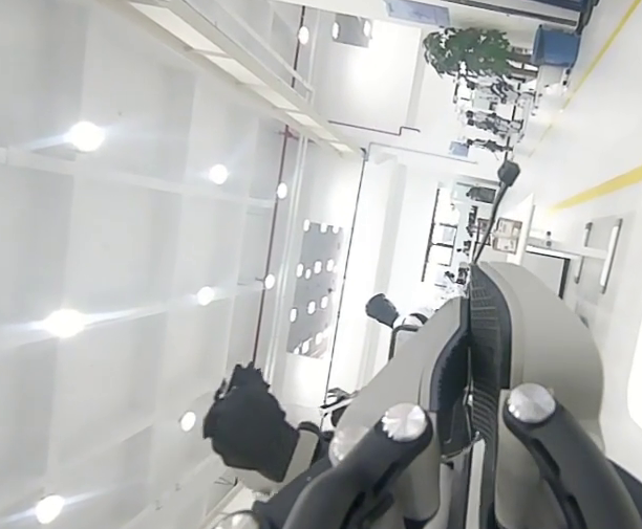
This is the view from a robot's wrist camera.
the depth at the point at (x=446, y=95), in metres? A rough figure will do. Somewhere near 7.40 m.
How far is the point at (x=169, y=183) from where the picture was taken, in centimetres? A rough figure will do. It's about 674 cm away.
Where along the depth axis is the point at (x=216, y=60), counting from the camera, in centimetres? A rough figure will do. 683 cm.
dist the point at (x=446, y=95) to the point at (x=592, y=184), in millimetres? approx 4612 mm
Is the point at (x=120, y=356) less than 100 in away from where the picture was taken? no
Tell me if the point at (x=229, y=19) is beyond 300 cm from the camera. yes
